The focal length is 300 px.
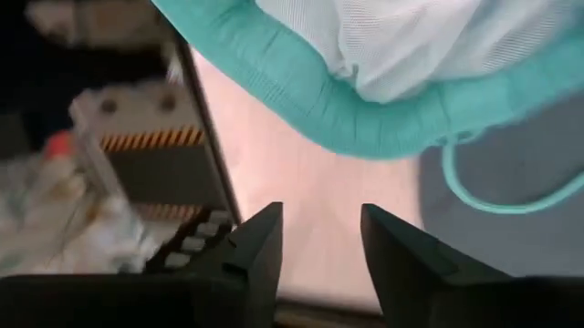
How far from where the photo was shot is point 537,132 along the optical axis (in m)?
0.212

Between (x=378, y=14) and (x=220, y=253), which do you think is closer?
(x=220, y=253)

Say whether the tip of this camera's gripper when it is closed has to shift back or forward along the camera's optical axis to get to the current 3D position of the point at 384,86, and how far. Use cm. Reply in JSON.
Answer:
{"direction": "forward", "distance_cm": 11.7}

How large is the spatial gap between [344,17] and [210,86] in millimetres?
145

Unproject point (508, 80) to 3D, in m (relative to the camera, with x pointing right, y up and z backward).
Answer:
(0.140, 0.055, -0.191)

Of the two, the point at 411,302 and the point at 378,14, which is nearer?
the point at 411,302

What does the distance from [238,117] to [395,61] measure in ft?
0.511

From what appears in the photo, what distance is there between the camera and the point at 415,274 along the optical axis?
0.068 m

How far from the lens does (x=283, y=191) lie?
319mm

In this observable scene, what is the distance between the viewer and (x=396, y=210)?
0.921 feet

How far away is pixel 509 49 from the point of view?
0.183 m

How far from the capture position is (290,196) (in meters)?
0.319

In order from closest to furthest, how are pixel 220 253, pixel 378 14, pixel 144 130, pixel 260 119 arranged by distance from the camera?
pixel 220 253 → pixel 378 14 → pixel 260 119 → pixel 144 130

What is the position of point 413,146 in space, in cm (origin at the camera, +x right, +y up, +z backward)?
(9.2, 1.5, -22.7)

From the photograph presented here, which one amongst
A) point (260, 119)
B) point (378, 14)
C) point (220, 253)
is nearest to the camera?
point (220, 253)

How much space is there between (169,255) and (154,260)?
2.4 cm

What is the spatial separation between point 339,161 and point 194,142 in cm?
131.0

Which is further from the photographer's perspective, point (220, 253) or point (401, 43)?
point (401, 43)

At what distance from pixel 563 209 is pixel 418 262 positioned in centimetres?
24.2

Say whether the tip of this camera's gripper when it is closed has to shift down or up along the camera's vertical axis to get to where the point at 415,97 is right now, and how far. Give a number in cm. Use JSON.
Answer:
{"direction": "up", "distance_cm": 7.1}

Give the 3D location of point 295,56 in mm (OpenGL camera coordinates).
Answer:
(1, 84, -228)

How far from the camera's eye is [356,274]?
0.334 m

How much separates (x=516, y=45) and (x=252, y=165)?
240 millimetres

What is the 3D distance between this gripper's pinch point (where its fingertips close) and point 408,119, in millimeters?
151

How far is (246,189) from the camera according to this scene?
337mm

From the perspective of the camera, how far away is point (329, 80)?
0.236 metres

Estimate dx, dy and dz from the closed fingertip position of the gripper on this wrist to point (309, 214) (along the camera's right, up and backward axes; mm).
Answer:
(7, -34, -212)
